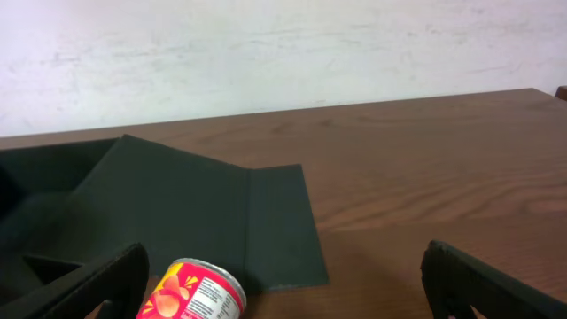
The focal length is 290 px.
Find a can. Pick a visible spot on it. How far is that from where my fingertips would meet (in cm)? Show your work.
Where the fingertips would meet: pixel (280, 264), depth: about 9.5 cm
Can: pixel (198, 292), depth: about 19.2 cm
Forward = object depth - fingertip depth = 19.2 - 9.5 = 9.7 cm
Right of the fingertips: about -5.5 cm
Down from the fingertips: about 5.5 cm
Straight-line distance = sqrt(forward^2 + right^2 + down^2) = sqrt(9.7^2 + (-5.5)^2 + 5.5^2) = 12.4 cm
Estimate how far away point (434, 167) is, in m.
0.400
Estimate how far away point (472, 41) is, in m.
0.563
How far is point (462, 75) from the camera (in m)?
0.597
